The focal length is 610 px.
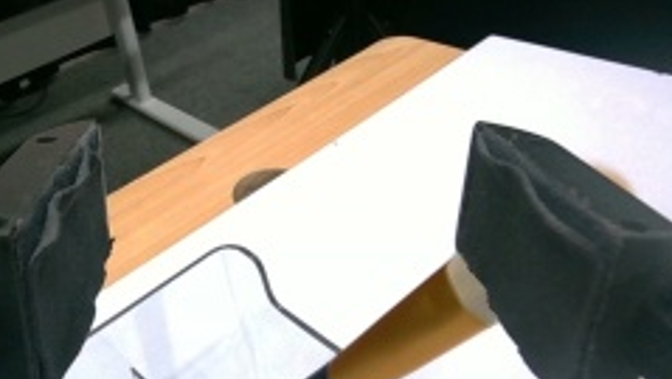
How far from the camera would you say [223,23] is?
7.653ft

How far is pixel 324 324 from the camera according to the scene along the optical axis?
0.948 feet

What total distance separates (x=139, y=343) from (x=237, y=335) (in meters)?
0.04

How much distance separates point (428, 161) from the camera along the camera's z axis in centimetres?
39.4

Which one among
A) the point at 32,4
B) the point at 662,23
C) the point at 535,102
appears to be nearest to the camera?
the point at 535,102

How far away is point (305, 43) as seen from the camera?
153.9 centimetres

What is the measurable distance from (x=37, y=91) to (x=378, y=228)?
6.502 ft

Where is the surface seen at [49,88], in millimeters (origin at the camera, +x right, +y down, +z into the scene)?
(-991, -352, 1994)

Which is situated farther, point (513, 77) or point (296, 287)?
point (513, 77)

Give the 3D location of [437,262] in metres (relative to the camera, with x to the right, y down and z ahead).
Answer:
(0.050, 0.037, 0.321)

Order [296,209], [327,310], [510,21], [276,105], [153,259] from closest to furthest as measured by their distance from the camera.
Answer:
[327,310], [153,259], [296,209], [276,105], [510,21]

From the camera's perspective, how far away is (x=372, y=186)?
37.4cm

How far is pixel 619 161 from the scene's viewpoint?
1.264ft

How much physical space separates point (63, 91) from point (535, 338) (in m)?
2.14

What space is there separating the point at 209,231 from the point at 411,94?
19.6 cm

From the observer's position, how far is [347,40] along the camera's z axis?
1447 mm

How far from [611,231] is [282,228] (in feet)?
0.90

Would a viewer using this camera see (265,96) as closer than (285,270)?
No

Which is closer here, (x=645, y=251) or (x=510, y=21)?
(x=645, y=251)

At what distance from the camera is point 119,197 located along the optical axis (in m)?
0.41

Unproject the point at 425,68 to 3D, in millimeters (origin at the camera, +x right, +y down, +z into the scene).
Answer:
(74, -102, 535)

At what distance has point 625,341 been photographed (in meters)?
0.08

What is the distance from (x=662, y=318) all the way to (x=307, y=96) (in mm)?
444
